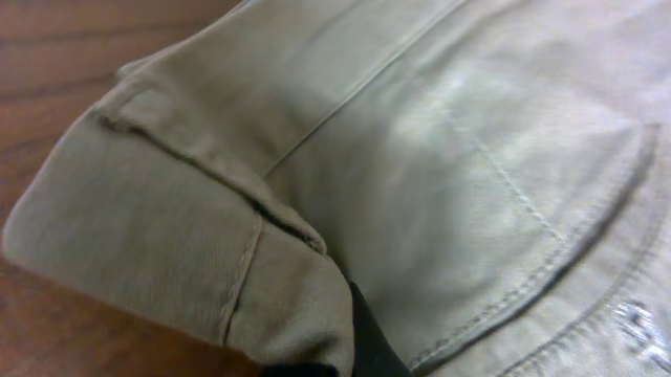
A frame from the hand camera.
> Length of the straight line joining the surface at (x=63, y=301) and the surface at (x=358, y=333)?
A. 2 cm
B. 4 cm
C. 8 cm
C
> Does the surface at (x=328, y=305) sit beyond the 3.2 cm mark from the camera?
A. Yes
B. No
A
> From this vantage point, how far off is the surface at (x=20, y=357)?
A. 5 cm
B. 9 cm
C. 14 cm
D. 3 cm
B
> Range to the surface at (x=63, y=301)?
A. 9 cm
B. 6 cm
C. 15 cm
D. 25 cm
A
